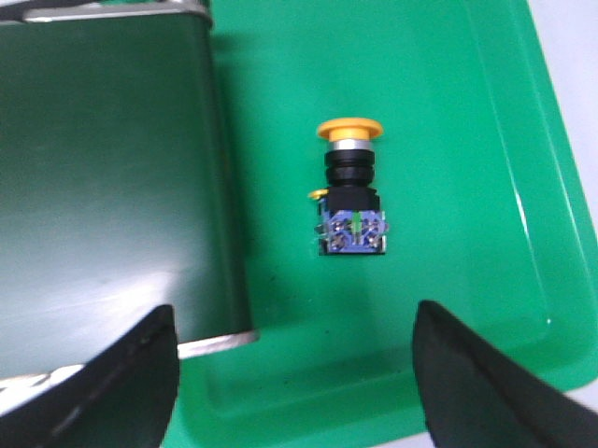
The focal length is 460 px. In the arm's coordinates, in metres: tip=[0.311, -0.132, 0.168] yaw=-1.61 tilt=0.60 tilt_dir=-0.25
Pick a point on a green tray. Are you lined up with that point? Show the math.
Green tray: at (492, 240)
Spot straight below the gripper: (268, 329)
Gap right in the picture: about 0.148 m
Gap up in the picture: about 0.053 m
Picture right, in the arm's axes = (cos(yaw), sin(yaw)) = (cos(-1.61), sin(-1.61)) = (-0.039, -0.999)
Picture up, in the arm's axes = (-sin(yaw), cos(yaw)) = (0.999, -0.039)
Move = gap right * picture right + gap up * picture up = 0.148 * (-0.039, -0.999) + 0.053 * (0.999, -0.039) = (0.047, -0.150) m
New position = tip + move = (0.311, -0.132) + (0.047, -0.150) = (0.358, -0.282) m
Length of the move = sqrt(0.047^2 + (-0.150)^2) = 0.157 m
Lined up (within 0.02 m)? 0.157 >= 0.02, so no
